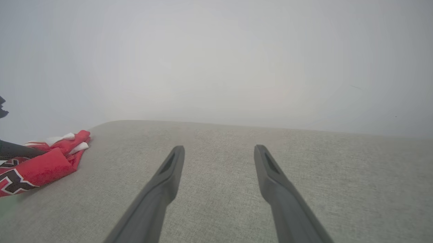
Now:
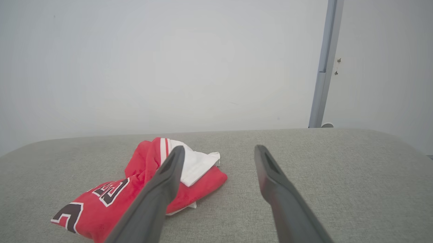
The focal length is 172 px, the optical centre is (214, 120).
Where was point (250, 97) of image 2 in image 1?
[393, 82]
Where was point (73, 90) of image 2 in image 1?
[144, 64]
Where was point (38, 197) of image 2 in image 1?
[94, 204]
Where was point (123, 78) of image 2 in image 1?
[199, 48]
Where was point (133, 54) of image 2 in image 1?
[215, 14]
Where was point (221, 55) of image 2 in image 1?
[356, 7]
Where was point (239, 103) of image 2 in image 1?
[369, 90]
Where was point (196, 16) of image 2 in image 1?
out of view
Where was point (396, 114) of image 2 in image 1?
out of view
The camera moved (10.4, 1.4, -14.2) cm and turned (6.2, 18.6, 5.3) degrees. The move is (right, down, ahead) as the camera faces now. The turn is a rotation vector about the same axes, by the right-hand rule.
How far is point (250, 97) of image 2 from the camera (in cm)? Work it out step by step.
In image 1: (393, 82)
Lens distortion: too large to triangulate
Depth by eye ≈ 56.2 cm
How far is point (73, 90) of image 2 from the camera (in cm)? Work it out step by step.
In image 1: (144, 64)
Lens distortion: small
Without the rotation = (144, 64) rotated by (-6.2, -18.6, -5.3) degrees = (64, 85)
Shift in x = 64 − 73 = -9 px, too small to triangulate
Depth by eye ≈ 57.9 cm
